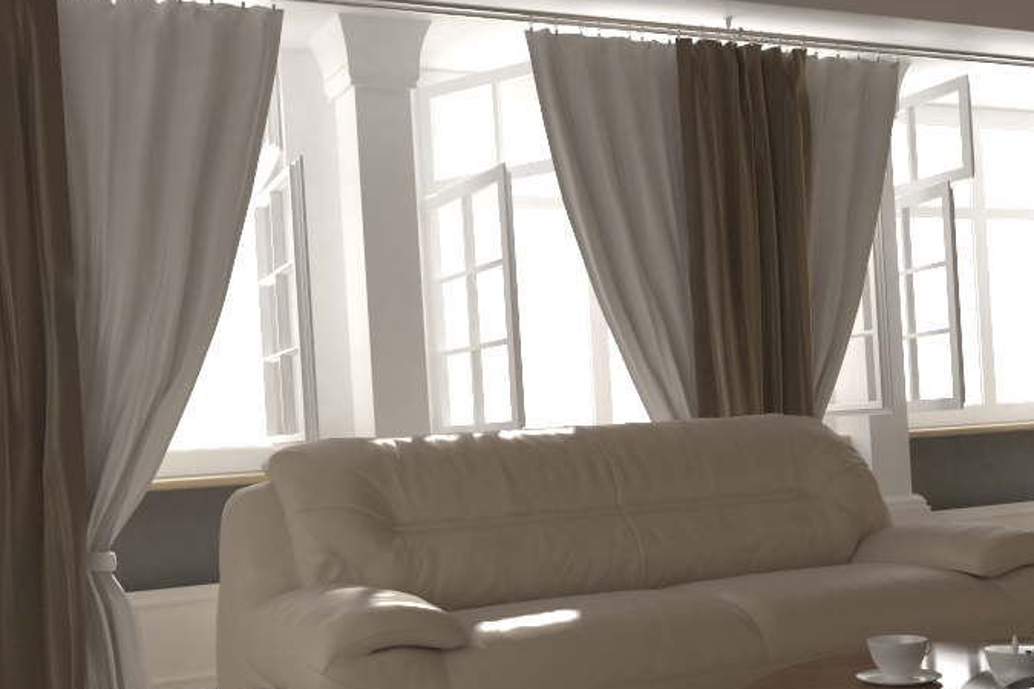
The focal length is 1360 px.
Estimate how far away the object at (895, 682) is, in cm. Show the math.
Opposite edges: (856, 677), (941, 677)
Real span ≈ 15.3 cm
Span in pixels = 941 − 856 = 85 px
Distance = focal length × real span / span in pixels = 1360 × 15.3 / 85 = 244.8 cm
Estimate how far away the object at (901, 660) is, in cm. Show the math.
Opposite edges: (866, 642), (927, 642)
Real span ≈ 11.1 cm
Span in pixels = 927 − 866 = 61 px
Distance = focal length × real span / span in pixels = 1360 × 11.1 / 61 = 247.5 cm
